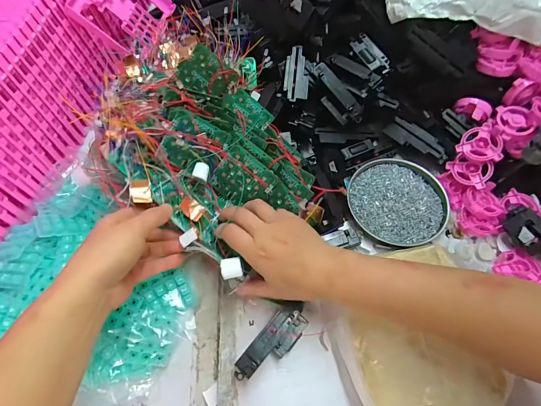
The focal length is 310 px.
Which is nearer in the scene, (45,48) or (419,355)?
(419,355)

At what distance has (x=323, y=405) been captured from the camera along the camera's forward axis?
0.357 metres

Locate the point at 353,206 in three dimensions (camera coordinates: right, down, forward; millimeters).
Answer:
(120, 5, 459)

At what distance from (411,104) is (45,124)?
21.07 inches

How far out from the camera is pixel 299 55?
47.7 cm

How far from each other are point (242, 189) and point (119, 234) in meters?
0.171

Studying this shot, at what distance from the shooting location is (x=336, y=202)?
43.6cm

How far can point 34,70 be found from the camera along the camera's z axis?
15.90 inches

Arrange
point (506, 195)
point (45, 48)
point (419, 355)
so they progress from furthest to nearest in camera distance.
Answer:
point (506, 195) → point (45, 48) → point (419, 355)

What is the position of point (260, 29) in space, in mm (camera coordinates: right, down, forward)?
(-16, -261, 468)

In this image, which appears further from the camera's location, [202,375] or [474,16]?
[474,16]

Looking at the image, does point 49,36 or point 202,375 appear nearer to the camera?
point 202,375

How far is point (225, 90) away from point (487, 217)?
0.411 metres

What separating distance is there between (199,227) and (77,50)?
360 mm

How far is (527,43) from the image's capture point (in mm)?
441

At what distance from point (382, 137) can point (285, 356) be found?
1.171ft

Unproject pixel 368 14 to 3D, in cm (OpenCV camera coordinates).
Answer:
(14.9, -29.0, 48.6)

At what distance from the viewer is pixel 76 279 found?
0.781ft

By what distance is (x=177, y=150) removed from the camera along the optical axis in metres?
0.382

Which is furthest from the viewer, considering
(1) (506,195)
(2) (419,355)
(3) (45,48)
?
(1) (506,195)

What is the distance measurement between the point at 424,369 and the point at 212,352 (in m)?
0.235

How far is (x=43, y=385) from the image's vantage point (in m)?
0.207

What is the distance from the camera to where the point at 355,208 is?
456 mm
